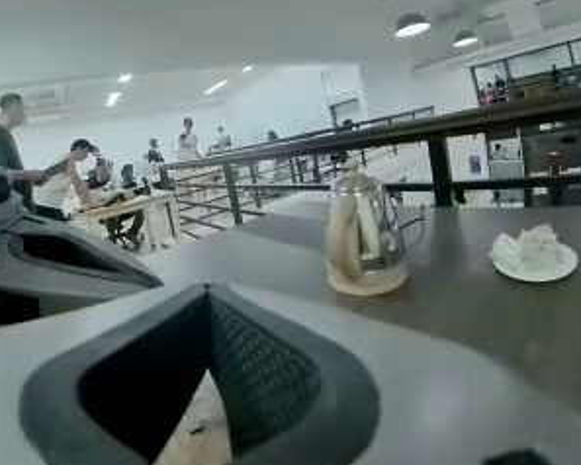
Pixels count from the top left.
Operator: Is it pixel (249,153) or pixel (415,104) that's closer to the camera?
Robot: pixel (249,153)
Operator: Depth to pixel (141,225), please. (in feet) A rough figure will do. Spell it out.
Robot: twelve feet
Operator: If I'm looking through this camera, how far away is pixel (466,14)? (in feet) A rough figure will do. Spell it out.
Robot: sixteen feet
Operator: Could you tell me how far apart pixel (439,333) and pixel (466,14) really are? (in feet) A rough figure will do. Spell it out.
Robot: twenty-three feet
